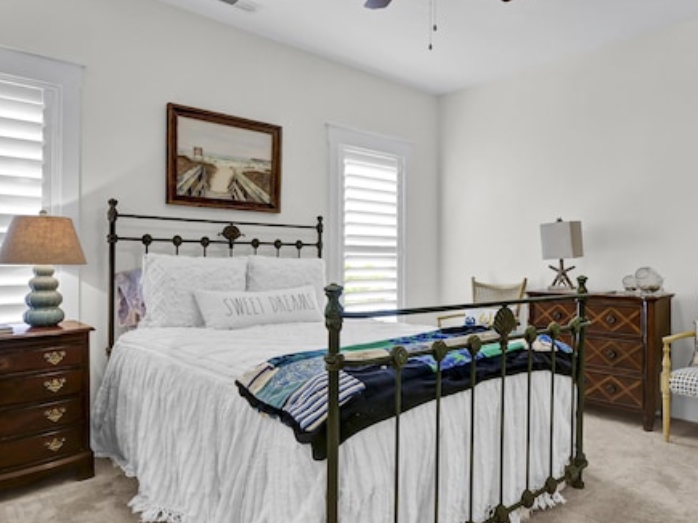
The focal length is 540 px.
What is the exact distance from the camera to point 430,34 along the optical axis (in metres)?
4.00

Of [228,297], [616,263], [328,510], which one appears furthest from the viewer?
[616,263]

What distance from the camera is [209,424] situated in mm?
2101

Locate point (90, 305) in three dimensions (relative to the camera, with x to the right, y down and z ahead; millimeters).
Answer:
(-1563, 270, 3385)

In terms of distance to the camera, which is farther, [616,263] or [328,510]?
[616,263]

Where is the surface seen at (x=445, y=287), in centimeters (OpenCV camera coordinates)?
(99, 27, 541)

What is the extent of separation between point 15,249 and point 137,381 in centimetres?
86

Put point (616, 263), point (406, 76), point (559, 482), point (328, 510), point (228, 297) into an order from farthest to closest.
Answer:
1. point (406, 76)
2. point (616, 263)
3. point (228, 297)
4. point (559, 482)
5. point (328, 510)

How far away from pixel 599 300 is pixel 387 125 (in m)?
2.47

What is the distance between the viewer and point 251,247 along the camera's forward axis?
160 inches

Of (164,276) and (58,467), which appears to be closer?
(58,467)

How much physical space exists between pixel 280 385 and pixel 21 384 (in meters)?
1.58

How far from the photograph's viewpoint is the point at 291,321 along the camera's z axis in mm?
3376

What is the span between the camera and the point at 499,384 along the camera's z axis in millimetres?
2198

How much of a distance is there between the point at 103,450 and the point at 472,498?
2.18 meters

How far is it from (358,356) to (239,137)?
8.98 feet

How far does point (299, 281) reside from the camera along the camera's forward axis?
3740 mm

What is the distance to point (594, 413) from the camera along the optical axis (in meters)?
3.96

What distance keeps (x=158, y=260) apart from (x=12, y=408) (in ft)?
3.52

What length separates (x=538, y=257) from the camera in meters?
4.62

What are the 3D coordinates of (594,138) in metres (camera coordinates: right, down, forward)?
(2.00, -1.00, 4.27)

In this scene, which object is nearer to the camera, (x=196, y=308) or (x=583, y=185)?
(x=196, y=308)

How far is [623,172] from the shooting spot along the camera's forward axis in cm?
409
